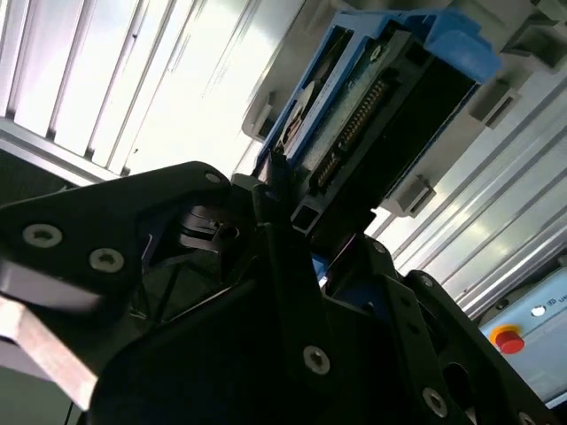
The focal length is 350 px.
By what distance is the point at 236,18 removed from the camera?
11.99 inches

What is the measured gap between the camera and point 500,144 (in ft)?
1.177

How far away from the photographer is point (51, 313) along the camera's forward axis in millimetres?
63

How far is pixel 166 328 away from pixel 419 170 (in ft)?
1.143

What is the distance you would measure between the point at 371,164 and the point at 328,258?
0.126ft

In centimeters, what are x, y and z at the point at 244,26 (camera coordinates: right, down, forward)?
(-3.3, -16.3, 30.8)

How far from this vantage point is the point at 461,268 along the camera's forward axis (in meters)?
0.442

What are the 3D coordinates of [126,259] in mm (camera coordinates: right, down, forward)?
(-31, 10, 70)

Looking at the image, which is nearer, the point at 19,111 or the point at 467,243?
the point at 19,111

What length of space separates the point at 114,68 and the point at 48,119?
0.093 m

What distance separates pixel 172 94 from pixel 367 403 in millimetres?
334

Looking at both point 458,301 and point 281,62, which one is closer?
point 281,62

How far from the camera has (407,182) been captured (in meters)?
0.371

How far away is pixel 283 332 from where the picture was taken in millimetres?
66

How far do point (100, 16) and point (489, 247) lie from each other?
480 millimetres

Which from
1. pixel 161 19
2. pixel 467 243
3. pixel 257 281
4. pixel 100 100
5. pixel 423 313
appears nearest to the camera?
pixel 257 281

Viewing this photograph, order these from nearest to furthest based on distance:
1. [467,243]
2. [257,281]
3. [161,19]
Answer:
[257,281] < [161,19] < [467,243]

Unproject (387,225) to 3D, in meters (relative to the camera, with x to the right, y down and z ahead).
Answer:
(0.124, 0.017, 0.411)

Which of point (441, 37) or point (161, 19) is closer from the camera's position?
point (441, 37)

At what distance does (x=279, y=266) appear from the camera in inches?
3.24

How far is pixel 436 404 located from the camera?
0.221 feet

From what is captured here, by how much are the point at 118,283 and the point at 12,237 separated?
0.020 metres

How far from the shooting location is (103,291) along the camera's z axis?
0.202ft
